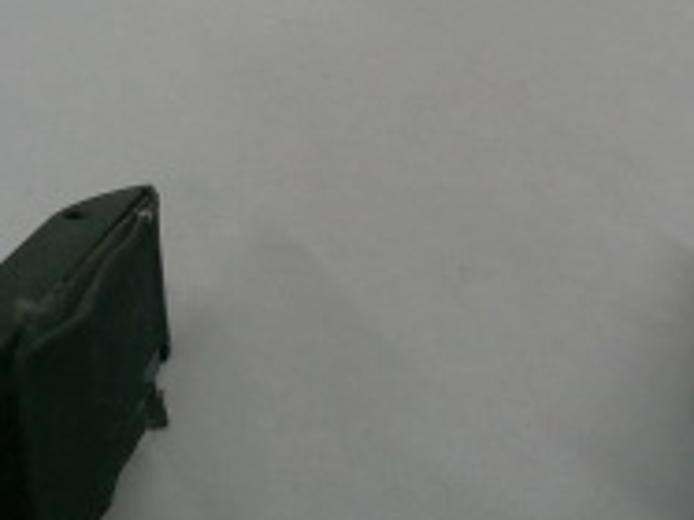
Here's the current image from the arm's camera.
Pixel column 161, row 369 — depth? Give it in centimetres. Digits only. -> 10.8
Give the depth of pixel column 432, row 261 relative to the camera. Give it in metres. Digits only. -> 0.113
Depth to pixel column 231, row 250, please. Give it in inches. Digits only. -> 4.5
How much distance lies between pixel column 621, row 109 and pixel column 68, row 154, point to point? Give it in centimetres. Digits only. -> 8.4
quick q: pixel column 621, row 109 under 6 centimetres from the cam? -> no
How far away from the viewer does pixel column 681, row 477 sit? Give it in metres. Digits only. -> 0.100
